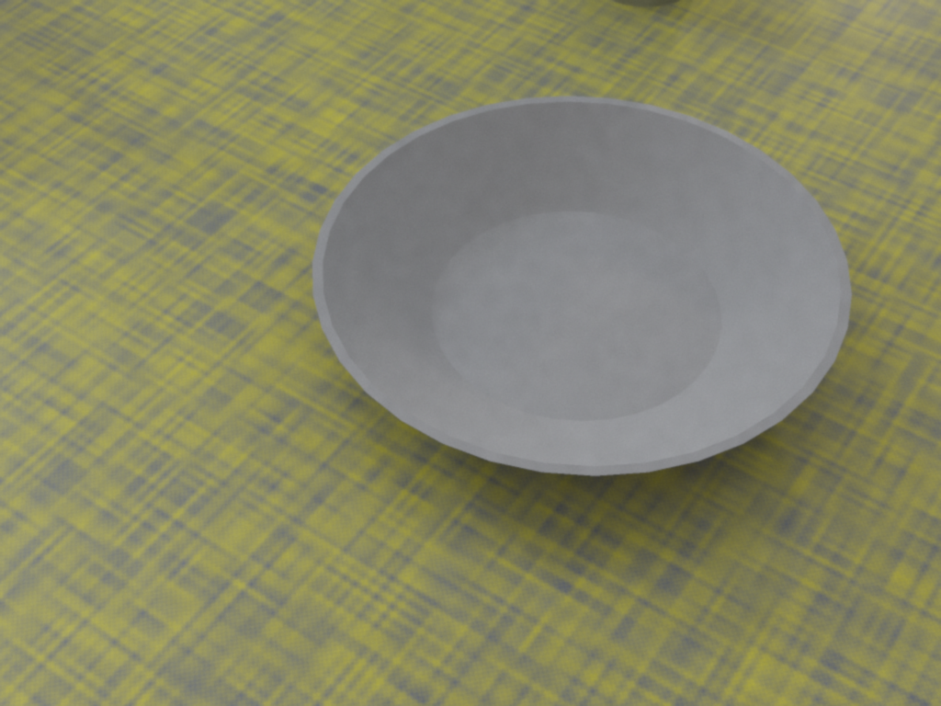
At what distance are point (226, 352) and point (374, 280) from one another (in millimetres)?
48

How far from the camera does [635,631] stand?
348mm

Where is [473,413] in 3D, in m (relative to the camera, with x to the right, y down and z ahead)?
(0.001, 0.016, 0.382)

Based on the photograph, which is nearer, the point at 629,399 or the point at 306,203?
the point at 629,399

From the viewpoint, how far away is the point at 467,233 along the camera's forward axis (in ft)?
1.44

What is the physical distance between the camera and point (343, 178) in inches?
18.23

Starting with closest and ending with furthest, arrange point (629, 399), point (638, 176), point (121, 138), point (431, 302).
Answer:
1. point (629, 399)
2. point (431, 302)
3. point (638, 176)
4. point (121, 138)

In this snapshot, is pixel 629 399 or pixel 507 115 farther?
pixel 507 115

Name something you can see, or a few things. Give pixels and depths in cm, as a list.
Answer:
- plate (582,285): 42.4 cm

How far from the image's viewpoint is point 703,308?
0.42 m

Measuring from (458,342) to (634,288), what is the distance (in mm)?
58

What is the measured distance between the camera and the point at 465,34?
51.7 cm

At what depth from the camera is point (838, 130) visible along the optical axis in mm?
480

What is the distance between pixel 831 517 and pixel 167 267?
21.3 centimetres

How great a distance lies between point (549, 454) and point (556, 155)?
127 millimetres

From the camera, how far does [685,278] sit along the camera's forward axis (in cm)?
42.6

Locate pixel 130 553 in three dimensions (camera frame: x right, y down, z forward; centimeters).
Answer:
(-8.9, 5.2, 36.4)

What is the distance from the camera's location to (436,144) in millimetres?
442
